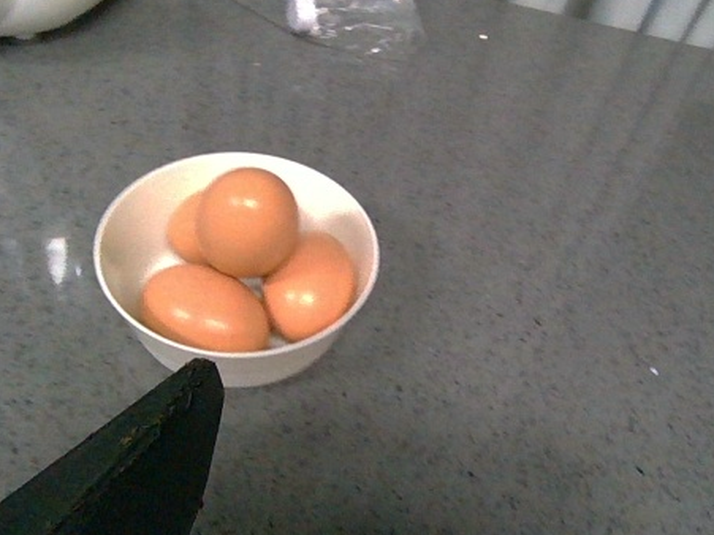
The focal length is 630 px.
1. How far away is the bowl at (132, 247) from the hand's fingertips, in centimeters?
22.5 cm
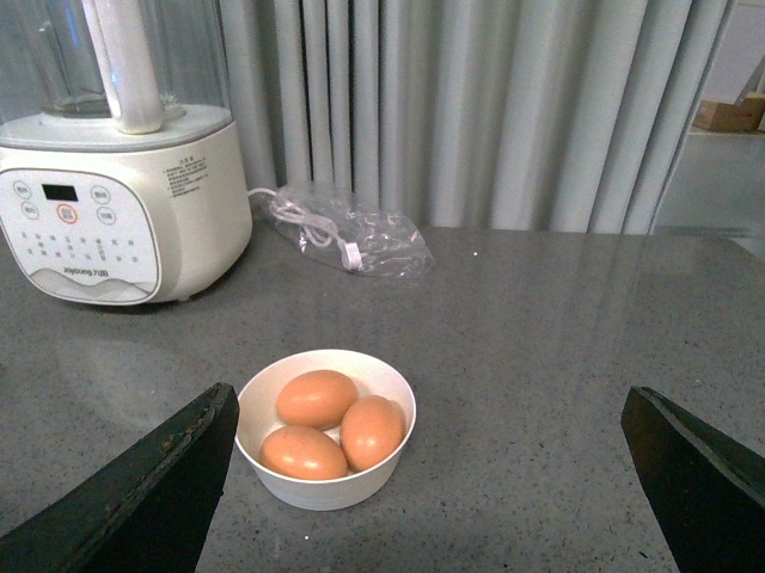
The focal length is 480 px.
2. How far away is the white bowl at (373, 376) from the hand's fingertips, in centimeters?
25.9 cm
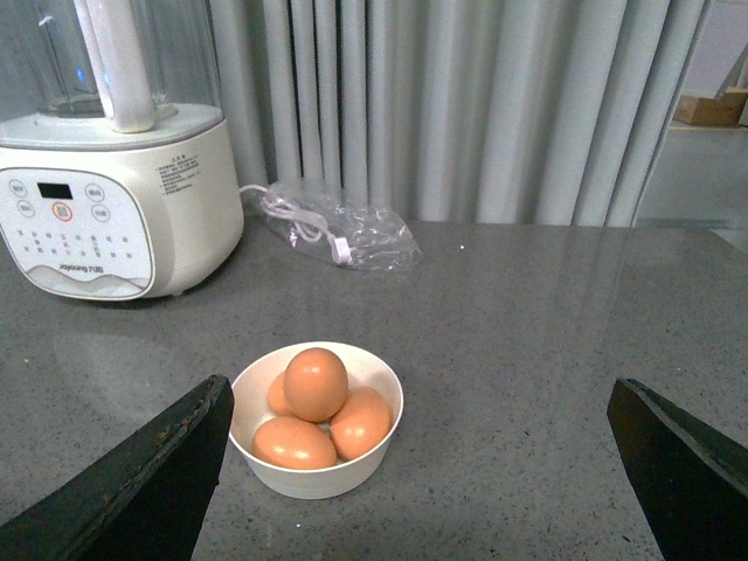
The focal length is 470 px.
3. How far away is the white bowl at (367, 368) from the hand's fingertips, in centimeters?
25.9 cm
